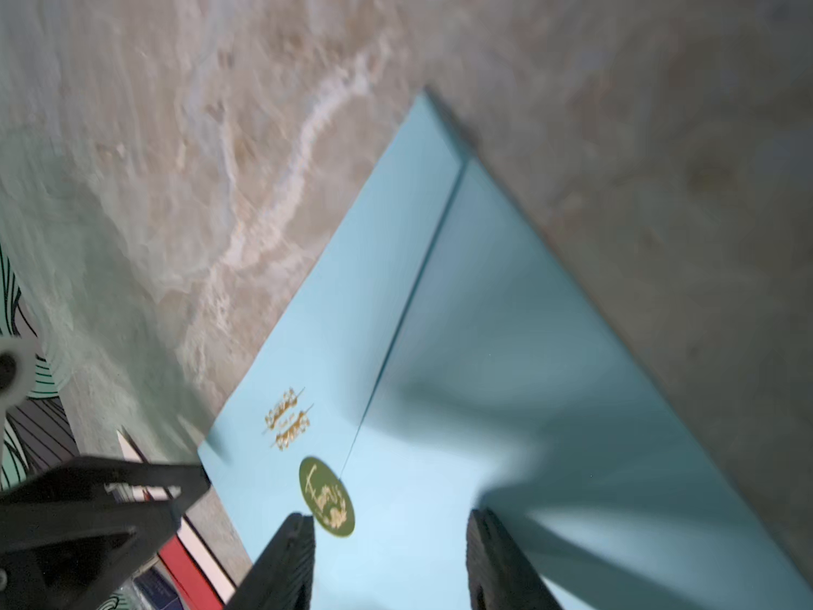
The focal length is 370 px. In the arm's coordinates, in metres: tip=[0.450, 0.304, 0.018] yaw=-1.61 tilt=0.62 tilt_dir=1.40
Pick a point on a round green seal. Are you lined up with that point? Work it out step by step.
Round green seal: at (328, 497)
Spot straight below the gripper: (416, 490)
Gap right in the picture: about -0.039 m
Gap up in the picture: about -0.029 m
Picture right, in the arm's axes = (cos(yaw), sin(yaw)) = (cos(-1.61), sin(-1.61)) = (-0.039, -0.999)
Picture up, in the arm's axes = (-sin(yaw), cos(yaw)) = (0.999, -0.039)
Move = gap right * picture right + gap up * picture up = -0.039 * (-0.039, -0.999) + (-0.029) * (0.999, -0.039) = (-0.027, 0.040) m
Goal = tip + move = (0.450, 0.304) + (-0.027, 0.040) = (0.423, 0.344) m
Distance to move = sqrt((-0.027)^2 + 0.040^2) = 0.048 m
Lined up (within 0.02 m)? 0.048 >= 0.02, so no
